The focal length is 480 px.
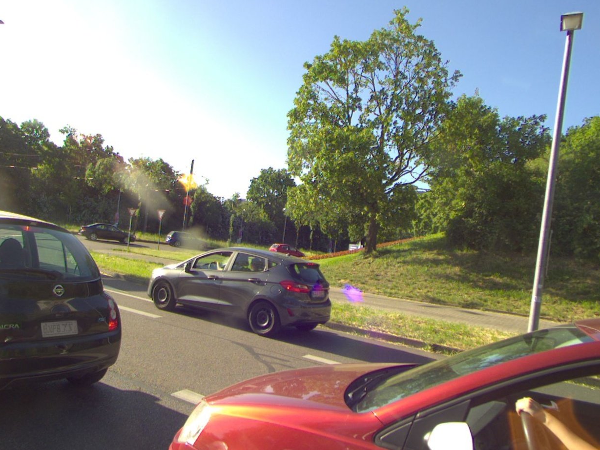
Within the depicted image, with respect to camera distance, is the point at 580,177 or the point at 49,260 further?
the point at 580,177

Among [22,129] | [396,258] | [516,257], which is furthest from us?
[22,129]

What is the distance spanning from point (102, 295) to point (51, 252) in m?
0.55

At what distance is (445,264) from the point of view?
20983mm

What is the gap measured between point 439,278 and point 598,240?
563 cm

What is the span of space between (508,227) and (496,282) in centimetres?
315

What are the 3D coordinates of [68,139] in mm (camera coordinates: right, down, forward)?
(-35271, -12510, 70623)

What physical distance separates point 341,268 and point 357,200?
3.56m

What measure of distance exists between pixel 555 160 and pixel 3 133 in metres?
69.2

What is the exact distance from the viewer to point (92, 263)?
4.23 meters

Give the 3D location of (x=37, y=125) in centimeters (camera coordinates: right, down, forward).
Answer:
(-4013, -1473, 7075)

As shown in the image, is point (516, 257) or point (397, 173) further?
point (397, 173)

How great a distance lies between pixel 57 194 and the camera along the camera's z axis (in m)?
70.4

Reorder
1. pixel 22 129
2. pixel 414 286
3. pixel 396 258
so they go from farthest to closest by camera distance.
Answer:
pixel 22 129, pixel 396 258, pixel 414 286

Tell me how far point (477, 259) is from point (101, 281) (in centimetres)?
1906

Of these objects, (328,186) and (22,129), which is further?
(22,129)

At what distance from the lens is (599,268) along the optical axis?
18.7 meters

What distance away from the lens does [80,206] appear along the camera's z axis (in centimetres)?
7028

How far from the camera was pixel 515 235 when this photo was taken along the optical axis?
20750mm

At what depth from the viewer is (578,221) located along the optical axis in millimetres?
19758

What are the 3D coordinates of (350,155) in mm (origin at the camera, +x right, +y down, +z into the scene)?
(1954, -2651, 19757)

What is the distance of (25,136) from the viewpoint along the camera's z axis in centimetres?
6886

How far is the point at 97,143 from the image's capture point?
74.8 metres
